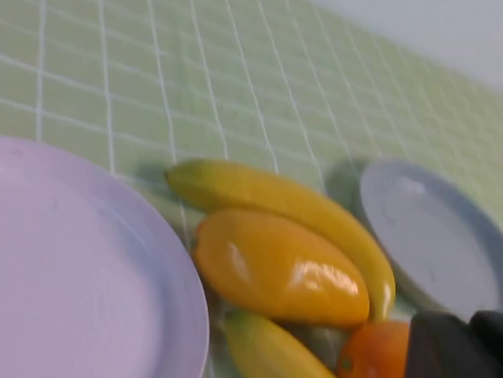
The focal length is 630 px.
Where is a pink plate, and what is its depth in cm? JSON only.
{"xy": [49, 316], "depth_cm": 31.1}
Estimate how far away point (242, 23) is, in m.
0.64
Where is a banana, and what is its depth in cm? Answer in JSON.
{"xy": [211, 185], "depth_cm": 40.0}
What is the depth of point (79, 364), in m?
0.30
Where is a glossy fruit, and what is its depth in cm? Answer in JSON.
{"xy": [277, 269], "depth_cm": 34.6}
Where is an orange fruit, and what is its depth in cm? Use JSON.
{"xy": [374, 355], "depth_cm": 35.1}
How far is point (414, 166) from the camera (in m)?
0.62
